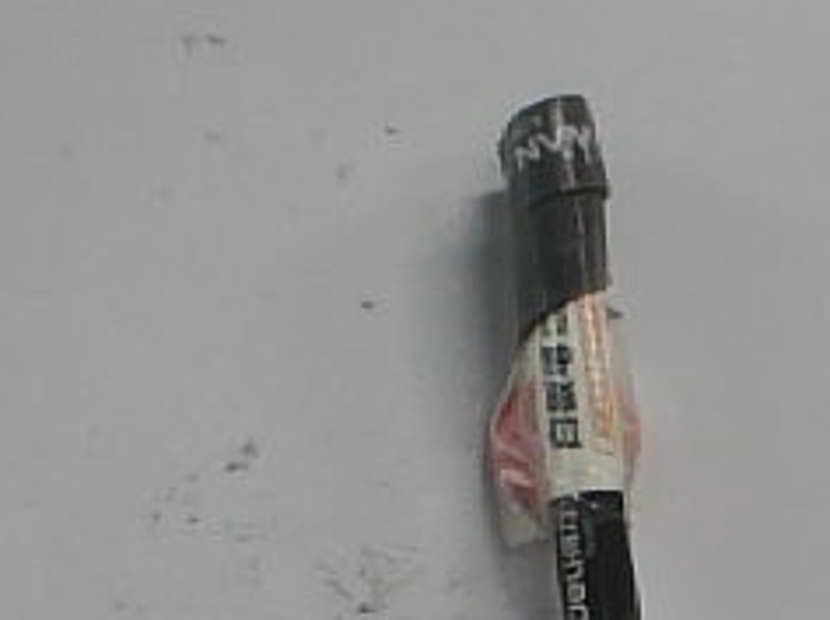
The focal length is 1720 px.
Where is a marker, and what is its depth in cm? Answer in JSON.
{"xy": [562, 436], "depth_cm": 32.6}
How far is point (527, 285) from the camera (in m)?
0.337
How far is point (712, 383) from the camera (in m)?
0.354
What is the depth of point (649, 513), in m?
0.348
